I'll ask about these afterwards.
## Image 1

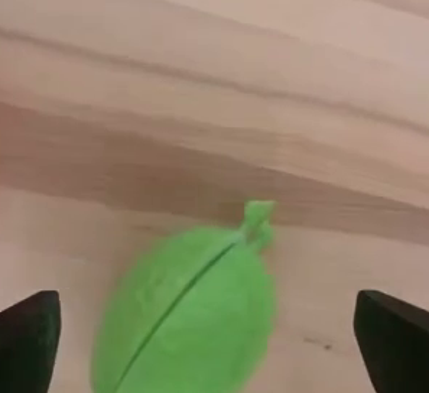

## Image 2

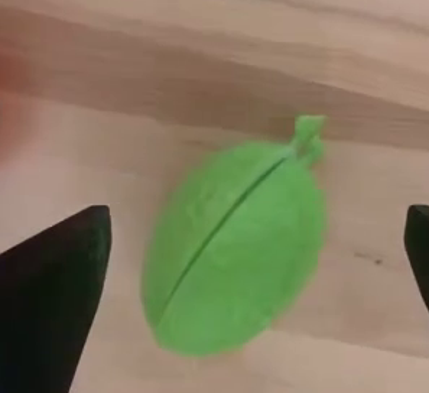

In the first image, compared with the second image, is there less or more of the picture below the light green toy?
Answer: Less.
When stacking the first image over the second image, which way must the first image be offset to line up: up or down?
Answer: Up.
